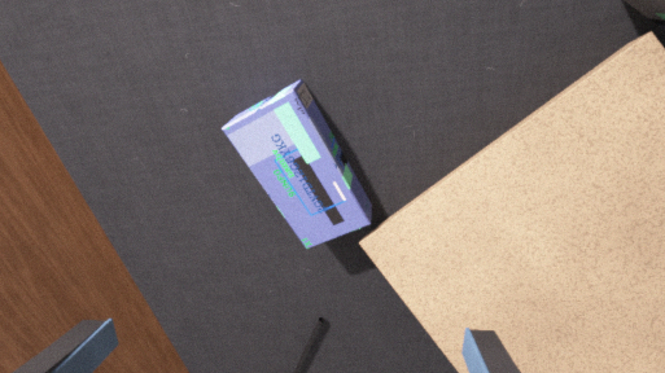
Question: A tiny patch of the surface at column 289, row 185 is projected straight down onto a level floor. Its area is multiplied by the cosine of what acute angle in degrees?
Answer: 0

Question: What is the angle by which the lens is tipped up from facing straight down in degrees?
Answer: 28

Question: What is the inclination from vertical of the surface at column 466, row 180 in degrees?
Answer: 68

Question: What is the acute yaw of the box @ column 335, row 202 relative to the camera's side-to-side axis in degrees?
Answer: 61

